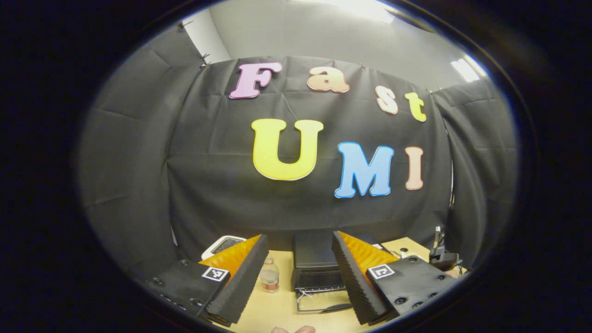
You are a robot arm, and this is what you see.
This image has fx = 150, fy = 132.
Give me the depth of point column 396, row 166. A rough figure will do.
About 738 mm.

Give me the depth of point column 311, row 134. A rough figure will do.
About 698 mm.

Give me the depth of point column 281, row 220. A rough figure will do.
About 716 mm.

Give me the depth of point column 286, row 247. A rough figure will do.
About 737 mm.

Give me the depth of point column 246, row 128. A rough figure will do.
About 681 mm.

